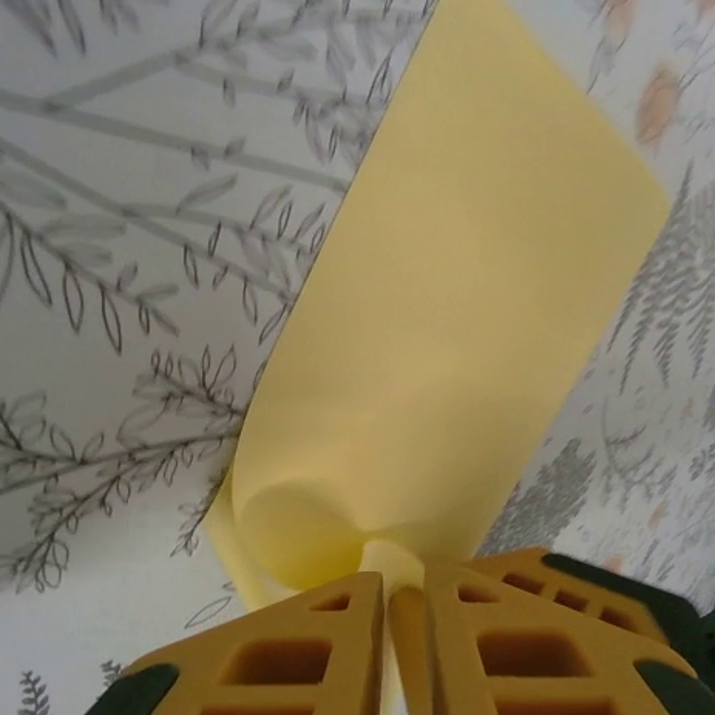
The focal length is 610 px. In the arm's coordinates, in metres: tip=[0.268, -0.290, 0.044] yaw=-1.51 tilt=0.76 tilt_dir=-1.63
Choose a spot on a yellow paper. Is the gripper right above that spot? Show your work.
Yellow paper: at (462, 311)
Where the gripper would land: (279, 492)
Error right in the picture ≈ 0.050 m
Error up in the picture ≈ 0.021 m
Picture right, in the arm's axes = (cos(yaw), sin(yaw)) = (cos(-1.51), sin(-1.51)) = (0.061, -0.998)
Picture up, in the arm's axes = (-sin(yaw), cos(yaw)) = (0.998, 0.061)
Move = error right × picture right + error up × picture up = 0.050 × (0.061, -0.998) + 0.021 × (0.998, 0.061) = (0.024, -0.049) m
Goal = tip + move = (0.268, -0.290) + (0.024, -0.049) = (0.292, -0.339) m
Distance to move = √(0.024² + (-0.049)²) = 0.055 m
Lined up (within 0.02 m)? 0.055 ≥ 0.02, so no
